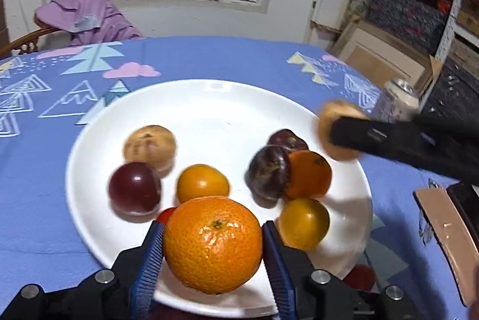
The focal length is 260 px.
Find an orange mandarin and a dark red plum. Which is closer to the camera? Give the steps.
Orange mandarin: at (213, 244), depth ≈ 9.5 cm
Dark red plum: at (134, 188), depth ≈ 16.2 cm
Depths: 9.5 < 16.2
Answer: orange mandarin
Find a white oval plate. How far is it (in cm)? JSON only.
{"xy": [216, 106], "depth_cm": 29.3}
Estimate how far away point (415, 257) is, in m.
0.19
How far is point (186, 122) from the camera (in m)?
0.28
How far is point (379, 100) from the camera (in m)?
0.32
